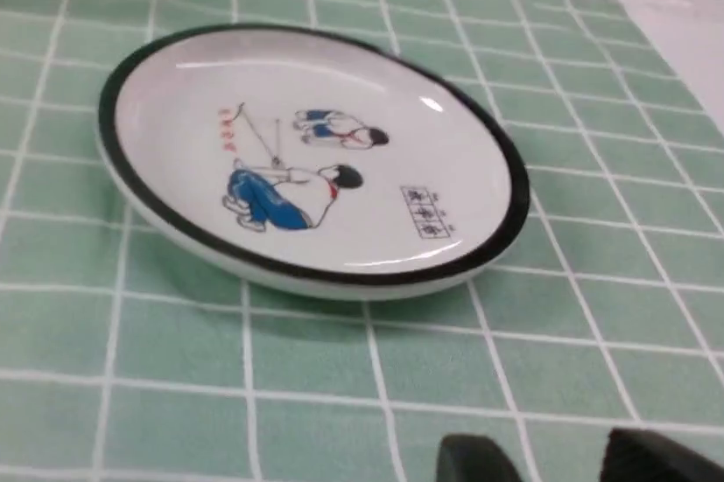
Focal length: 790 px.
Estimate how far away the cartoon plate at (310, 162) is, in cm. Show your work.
True size ≈ 18.5 cm
Edges: (98, 120), (528, 206)
Size in the image = √((528 - 98)² + (206 - 120)²) = 439 px
Depth = focal length × true size / size in the image = 790 × 18.5 / 439 = 33.3 cm
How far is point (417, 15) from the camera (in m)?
0.51
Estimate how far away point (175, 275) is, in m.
0.30
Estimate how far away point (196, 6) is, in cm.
46.6
